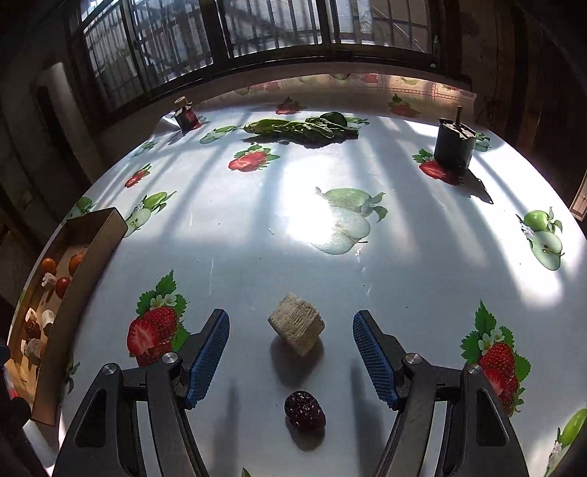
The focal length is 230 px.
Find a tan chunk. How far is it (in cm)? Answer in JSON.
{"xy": [296, 320], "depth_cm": 11.8}
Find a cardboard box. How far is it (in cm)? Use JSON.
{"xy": [105, 239], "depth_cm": 20.7}
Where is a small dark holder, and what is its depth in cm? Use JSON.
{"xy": [455, 139], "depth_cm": 20.1}
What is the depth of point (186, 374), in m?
0.067
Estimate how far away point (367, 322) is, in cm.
10.1
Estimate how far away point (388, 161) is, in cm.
25.4
